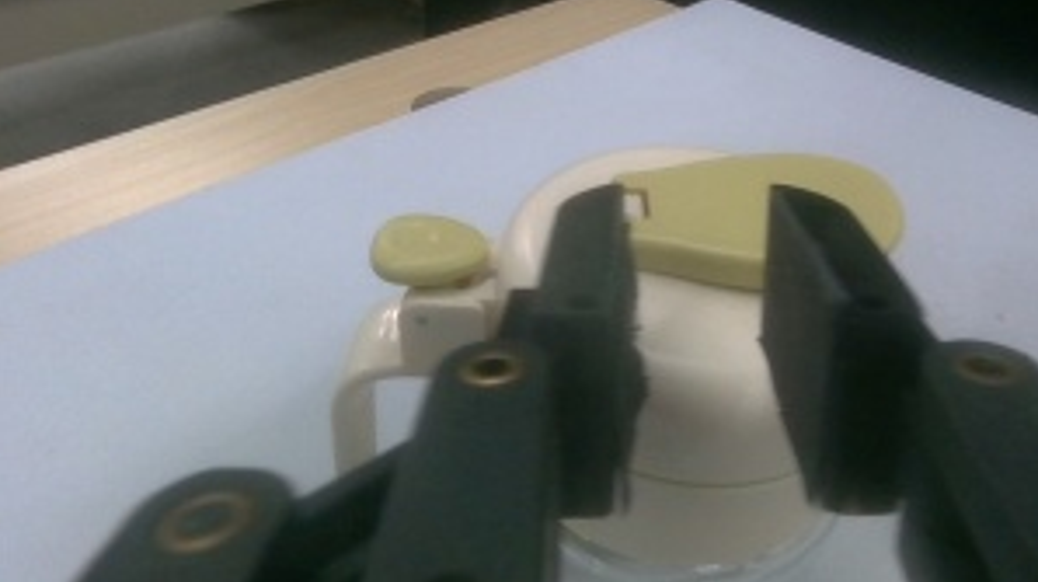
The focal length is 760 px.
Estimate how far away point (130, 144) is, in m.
0.38
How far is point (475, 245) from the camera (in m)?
0.14
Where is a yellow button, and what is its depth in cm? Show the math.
Location: (430, 249)
Opposite edges: (370, 252), (485, 252)
Size in pixels = 485 − 370 = 115 px
Physical size ≈ 2.1 cm
Distance = focal length × physical size / size in pixels = 760 × 2.1 / 115 = 13.9 cm
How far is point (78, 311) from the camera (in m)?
0.26
